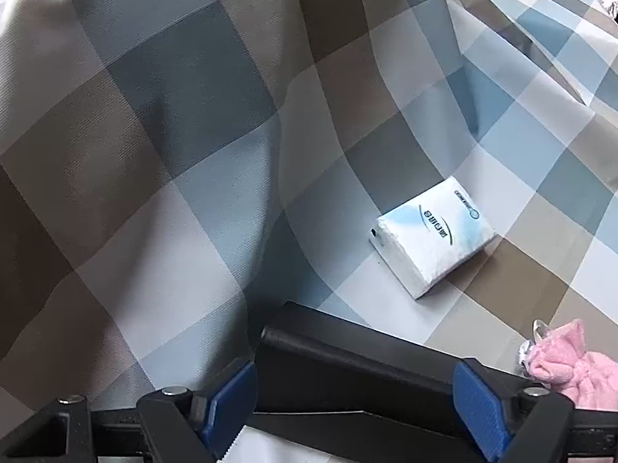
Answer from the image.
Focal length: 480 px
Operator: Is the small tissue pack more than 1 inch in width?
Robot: Yes.
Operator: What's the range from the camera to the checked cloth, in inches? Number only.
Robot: 7.7
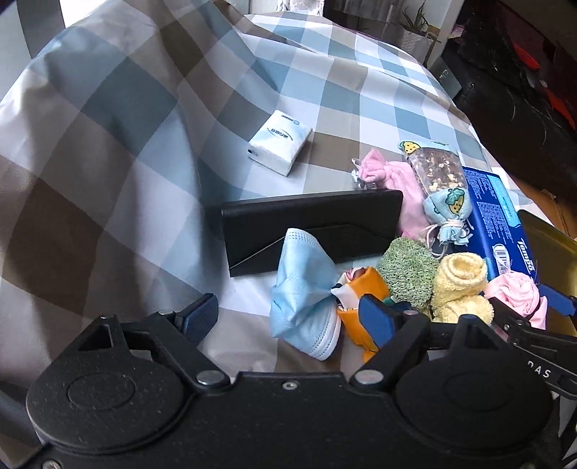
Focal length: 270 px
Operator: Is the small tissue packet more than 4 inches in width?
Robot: No.
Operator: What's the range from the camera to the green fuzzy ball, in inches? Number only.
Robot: 8.3
